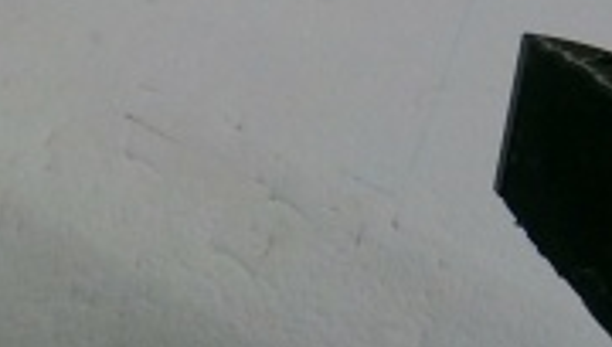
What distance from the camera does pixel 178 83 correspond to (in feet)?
0.592

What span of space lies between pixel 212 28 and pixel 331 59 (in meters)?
0.033

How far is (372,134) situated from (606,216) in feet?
0.307

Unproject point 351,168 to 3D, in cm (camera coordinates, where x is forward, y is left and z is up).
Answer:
(17.8, -1.0, 0.1)

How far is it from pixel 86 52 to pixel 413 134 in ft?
0.275

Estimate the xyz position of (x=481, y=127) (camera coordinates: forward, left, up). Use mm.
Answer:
(197, -43, 12)

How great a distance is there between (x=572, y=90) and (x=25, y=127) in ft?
0.373

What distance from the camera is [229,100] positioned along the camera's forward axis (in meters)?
0.182

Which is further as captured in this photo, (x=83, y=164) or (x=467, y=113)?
(x=467, y=113)

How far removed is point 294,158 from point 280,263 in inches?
1.13

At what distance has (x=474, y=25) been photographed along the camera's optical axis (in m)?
0.223

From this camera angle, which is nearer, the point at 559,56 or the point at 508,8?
the point at 559,56

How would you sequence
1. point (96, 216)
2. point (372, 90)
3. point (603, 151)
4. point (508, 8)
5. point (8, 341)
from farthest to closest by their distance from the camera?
point (508, 8) > point (372, 90) > point (96, 216) > point (8, 341) > point (603, 151)

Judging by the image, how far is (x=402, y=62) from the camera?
205 millimetres

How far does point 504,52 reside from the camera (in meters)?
0.218

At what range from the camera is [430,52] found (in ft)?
0.690

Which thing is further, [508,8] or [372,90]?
[508,8]

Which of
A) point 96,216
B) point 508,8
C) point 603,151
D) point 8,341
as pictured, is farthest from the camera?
point 508,8

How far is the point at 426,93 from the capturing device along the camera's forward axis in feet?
0.656

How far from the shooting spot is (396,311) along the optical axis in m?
0.159

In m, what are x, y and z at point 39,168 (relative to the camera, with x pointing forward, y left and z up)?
(0.155, 0.058, 0.001)

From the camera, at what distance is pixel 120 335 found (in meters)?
0.139
